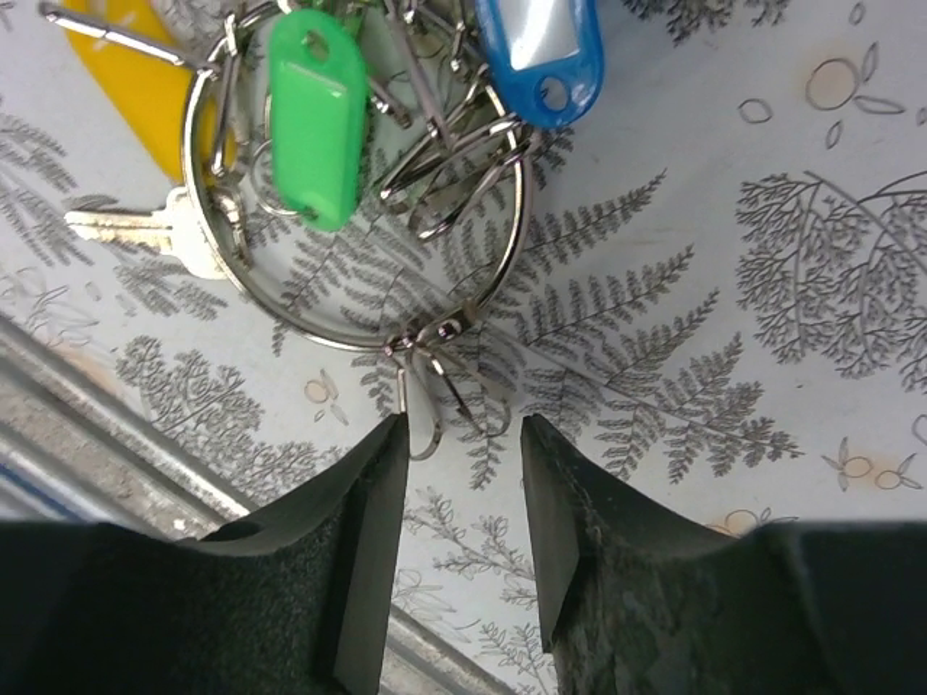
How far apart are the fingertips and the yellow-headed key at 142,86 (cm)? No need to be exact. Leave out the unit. 11
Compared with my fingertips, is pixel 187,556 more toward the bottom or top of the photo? bottom
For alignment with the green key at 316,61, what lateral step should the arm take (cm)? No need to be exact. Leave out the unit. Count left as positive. 3
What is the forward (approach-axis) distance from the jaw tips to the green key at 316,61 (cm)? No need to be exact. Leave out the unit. 3
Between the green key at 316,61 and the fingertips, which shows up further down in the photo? the fingertips
